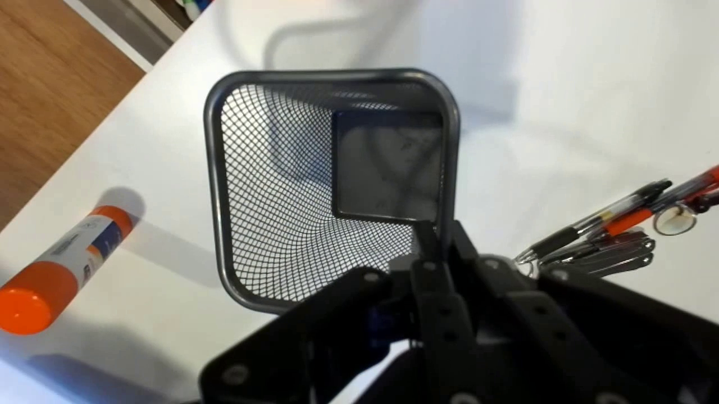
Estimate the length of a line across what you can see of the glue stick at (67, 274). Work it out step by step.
Actual span ≈ 2.7 cm
Edge pixels: (46, 250), (79, 289)
Apparent span = sqrt((79 - 46)^2 + (289 - 250)^2) = 51 px
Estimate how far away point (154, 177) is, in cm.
27.9
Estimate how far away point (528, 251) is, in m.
0.348
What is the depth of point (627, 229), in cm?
35.6
